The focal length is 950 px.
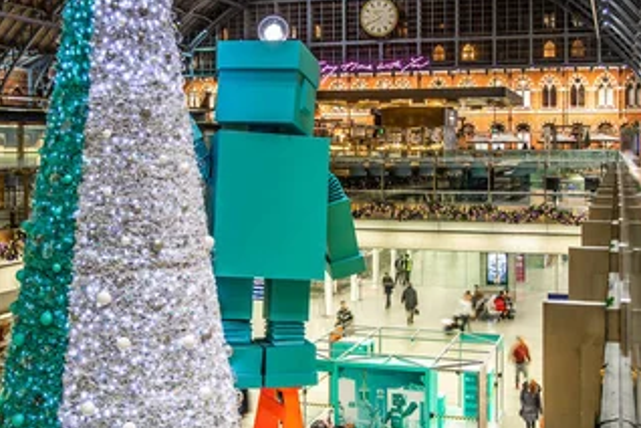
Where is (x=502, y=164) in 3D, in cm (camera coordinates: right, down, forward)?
(578, -156, 3048)

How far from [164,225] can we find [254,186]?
2.41 m

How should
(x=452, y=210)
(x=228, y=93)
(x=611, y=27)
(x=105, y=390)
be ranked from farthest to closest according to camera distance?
(x=611, y=27) > (x=452, y=210) > (x=228, y=93) > (x=105, y=390)

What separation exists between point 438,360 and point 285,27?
11.5 m

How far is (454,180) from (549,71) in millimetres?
32811

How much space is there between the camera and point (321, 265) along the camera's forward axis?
6.76 meters

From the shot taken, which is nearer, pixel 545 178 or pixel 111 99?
pixel 111 99

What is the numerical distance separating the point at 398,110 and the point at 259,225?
33079mm

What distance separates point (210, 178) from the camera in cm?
658

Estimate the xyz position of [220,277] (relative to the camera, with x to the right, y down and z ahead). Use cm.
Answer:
(-70, 44, 654)

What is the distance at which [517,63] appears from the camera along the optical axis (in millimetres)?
58667

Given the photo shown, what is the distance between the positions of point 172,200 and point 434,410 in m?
14.0

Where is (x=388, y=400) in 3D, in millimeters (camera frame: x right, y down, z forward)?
(1268, 3522, 17853)

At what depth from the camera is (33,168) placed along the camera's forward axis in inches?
762

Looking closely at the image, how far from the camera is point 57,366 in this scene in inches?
153

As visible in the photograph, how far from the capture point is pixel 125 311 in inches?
156

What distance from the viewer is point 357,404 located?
18242mm

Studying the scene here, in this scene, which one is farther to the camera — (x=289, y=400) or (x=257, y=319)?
(x=257, y=319)

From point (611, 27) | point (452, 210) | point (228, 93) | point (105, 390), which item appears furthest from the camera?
point (611, 27)

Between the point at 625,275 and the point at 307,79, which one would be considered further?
the point at 307,79

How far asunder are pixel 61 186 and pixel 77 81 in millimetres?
479

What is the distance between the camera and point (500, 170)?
101 feet

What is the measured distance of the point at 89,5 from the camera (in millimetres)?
4199
